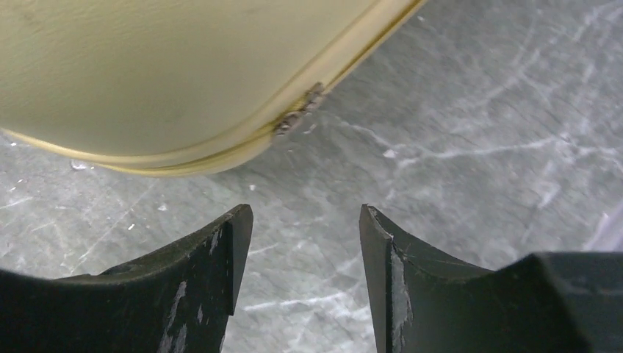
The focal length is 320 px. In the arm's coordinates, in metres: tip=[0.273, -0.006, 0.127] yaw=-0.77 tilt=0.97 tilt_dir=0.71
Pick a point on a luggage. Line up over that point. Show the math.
Luggage: at (156, 87)
Going straight down, the gripper lands at: (292, 211)
Offset right in the picture ≈ -0.052 m
Offset up in the picture ≈ 0.041 m
Picture right, in the arm's axes = (cos(yaw), sin(yaw)) = (cos(-0.77), sin(-0.77)) = (0.718, -0.696)
Picture up, in the arm's axes = (-sin(yaw), cos(yaw)) = (0.696, 0.718)
Move = offset right × picture right + offset up × picture up = -0.052 × (0.718, -0.696) + 0.041 × (0.696, 0.718) = (-0.009, 0.066) m
Goal = tip + move = (0.273, -0.006) + (-0.009, 0.066) = (0.264, 0.060) m
Length of the move = √((-0.009)² + 0.066²) = 0.067 m
Lined up to begin with (within 0.02 m)? 0.067 ≥ 0.02, so no
